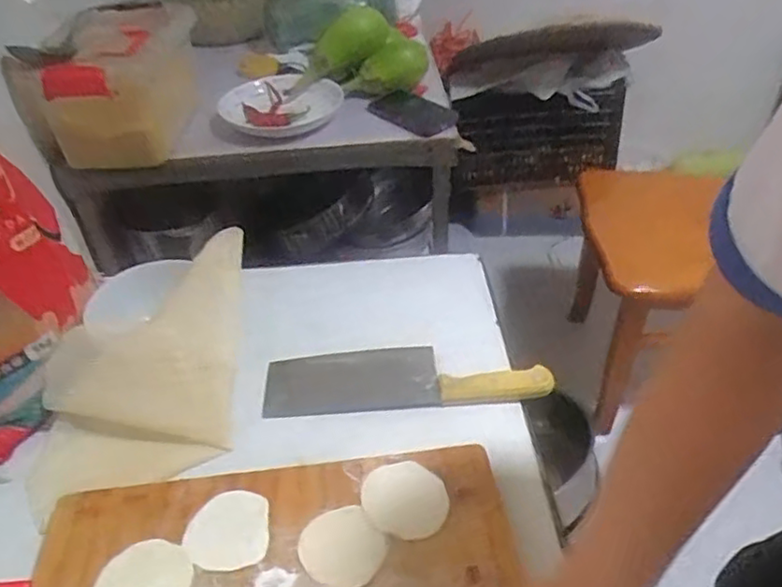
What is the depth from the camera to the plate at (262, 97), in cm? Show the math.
Edges: (217, 114), (344, 97)
Actual size across the view ~ 21.1 cm
Size in the image = sqrt((344 - 217)**2 + (114 - 97)**2) = 128 px
Focal length ~ 660 px
Distance = focal length * actual size / size in the image = 660 * 21.1 / 128 = 108.8 cm
